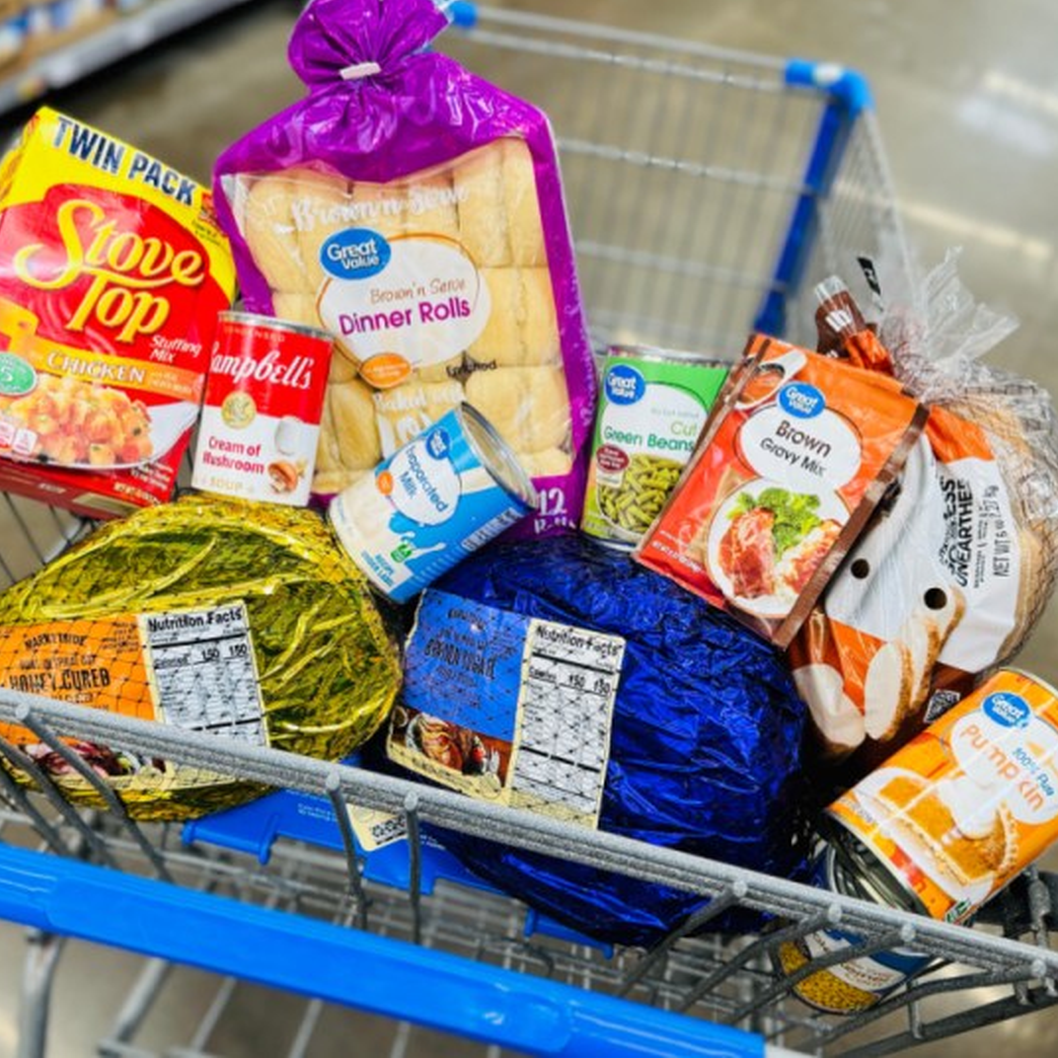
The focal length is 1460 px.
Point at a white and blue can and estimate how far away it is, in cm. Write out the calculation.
Position in the image: (431, 504)
Edge pixels: (354, 561), (508, 447)
Size in pixels = sqrt((508 - 354)^2 + (561 - 447)^2) = 192 px
Actual size: about 9.5 cm
Depth = focal length * actual size / size in pixels = 1460 * 9.5 / 192 = 72.2 cm
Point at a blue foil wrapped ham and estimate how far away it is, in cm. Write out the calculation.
Position in the image: (654, 739)
Edge pixels: (421, 612), (804, 857)
Size in pixels = sqrt((804 - 421)^2 + (857 - 612)^2) = 455 px
Actual size: about 22.2 cm
Depth = focal length * actual size / size in pixels = 1460 * 22.2 / 455 = 71.2 cm
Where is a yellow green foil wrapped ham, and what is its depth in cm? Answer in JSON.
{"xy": [190, 646], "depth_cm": 68.8}
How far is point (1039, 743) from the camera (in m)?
0.66
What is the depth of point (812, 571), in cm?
73.3
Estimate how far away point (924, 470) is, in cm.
73.3
